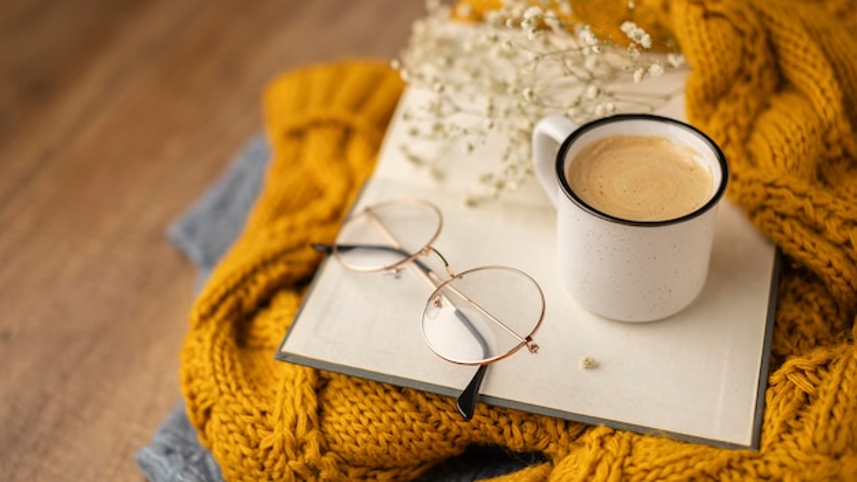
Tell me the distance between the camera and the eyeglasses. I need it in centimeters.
69.9

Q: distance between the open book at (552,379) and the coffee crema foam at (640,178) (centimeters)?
10.8

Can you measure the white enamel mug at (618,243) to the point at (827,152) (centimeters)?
14.9

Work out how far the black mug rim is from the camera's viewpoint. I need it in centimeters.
68.3

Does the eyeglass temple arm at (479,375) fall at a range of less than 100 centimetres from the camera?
Yep

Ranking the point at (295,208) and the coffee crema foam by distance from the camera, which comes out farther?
point at (295,208)

